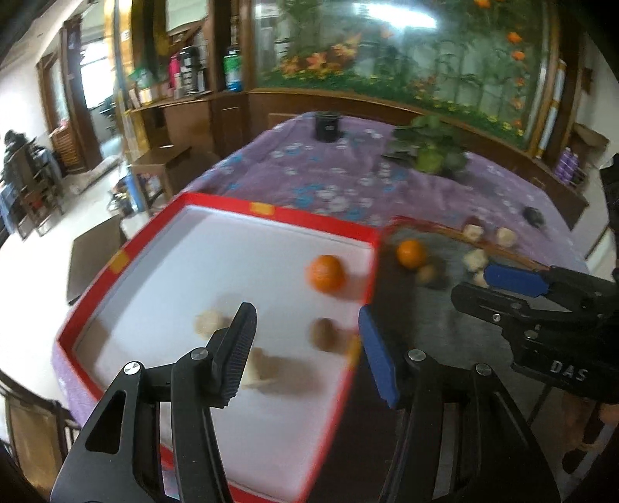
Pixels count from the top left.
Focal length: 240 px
Operator: Give me the range from the camera to the black jar at pixel (328,126).
A. 69 inches B. 9 inches C. 18 inches D. 35 inches
Robot: C
Operator: The red-rimmed white box at pixel (217,248) and the spot at pixel (141,212): which is further from the camera?
A. the spot at pixel (141,212) B. the red-rimmed white box at pixel (217,248)
Robot: A
Operator: Of the two, the spot at pixel (214,211) and the spot at pixel (192,124), which is closest to the camera?
A. the spot at pixel (192,124) B. the spot at pixel (214,211)
Robot: B
Operator: the depth at the spot at pixel (351,372)?
A. 3 inches B. 6 inches
Robot: B
Operator: whether the spot at pixel (402,165) is farther from the viewer than the spot at pixel (254,191)
A. Yes B. No
Robot: A
Operator: Can you tell how far the leafy plant at pixel (430,149) is from the camera?
A. 15 inches B. 3 inches C. 7 inches D. 2 inches
Robot: A
Operator: What is the Euclidean distance between the spot at pixel (351,372) and the black jar at pixel (328,126)?
A. 11 inches B. 19 inches
Robot: B
